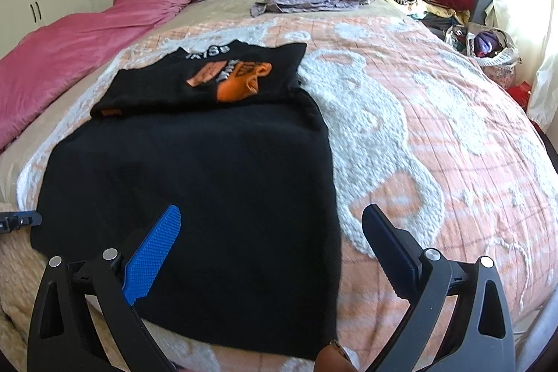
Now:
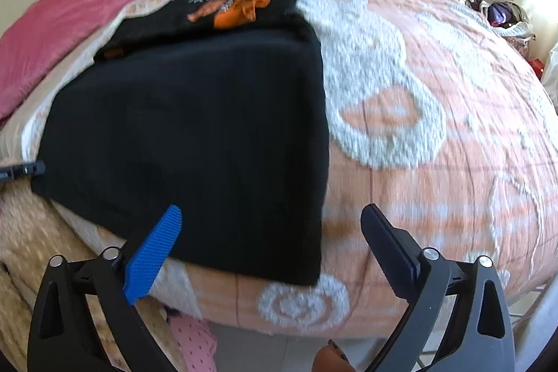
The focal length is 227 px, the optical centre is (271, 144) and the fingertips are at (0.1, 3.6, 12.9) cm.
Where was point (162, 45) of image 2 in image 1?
[163, 114]
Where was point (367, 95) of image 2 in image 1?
[373, 186]
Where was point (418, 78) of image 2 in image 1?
[419, 160]
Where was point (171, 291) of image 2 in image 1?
[194, 361]
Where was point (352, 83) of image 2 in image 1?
[360, 174]
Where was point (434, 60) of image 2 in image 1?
[433, 133]
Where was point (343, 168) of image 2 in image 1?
[353, 261]
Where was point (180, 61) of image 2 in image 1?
[186, 142]
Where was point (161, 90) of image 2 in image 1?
[170, 176]
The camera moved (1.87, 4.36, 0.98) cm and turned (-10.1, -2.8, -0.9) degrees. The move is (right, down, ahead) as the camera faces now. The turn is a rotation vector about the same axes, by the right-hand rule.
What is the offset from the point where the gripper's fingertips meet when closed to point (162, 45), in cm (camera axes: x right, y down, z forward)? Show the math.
Match in image 1: (163, 114)
Lens distortion: too large to triangulate
Estimated depth ≈ 26.5 cm
Right of the camera ≈ -15.0 cm
Down from the camera ≈ -13.6 cm
Offset = (right, down, depth) − fingertips = (-15.0, -13.6, 26.5) − (0.1, 3.6, 12.9) = (-15.1, -17.2, 13.6) cm
Would the fingertips close on that exact spot? no
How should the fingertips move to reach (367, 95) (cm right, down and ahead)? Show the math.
Match in image 1: (373, 186)
Lens distortion: too large to triangulate
Estimated depth ≈ 16.2 cm
Right of the camera ≈ 7.4 cm
Down from the camera ≈ -3.8 cm
Offset = (right, down, depth) − fingertips = (7.4, -3.8, 16.2) − (0.1, 3.6, 12.9) = (7.3, -7.4, 3.3) cm
Would the fingertips close on that exact spot? no
